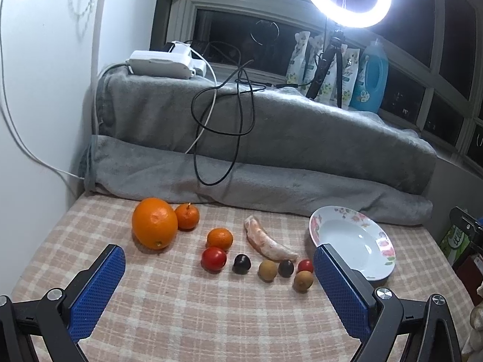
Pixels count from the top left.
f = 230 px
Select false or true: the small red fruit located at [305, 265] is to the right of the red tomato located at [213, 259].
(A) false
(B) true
B
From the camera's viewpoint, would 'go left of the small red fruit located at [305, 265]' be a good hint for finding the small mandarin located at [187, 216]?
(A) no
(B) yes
B
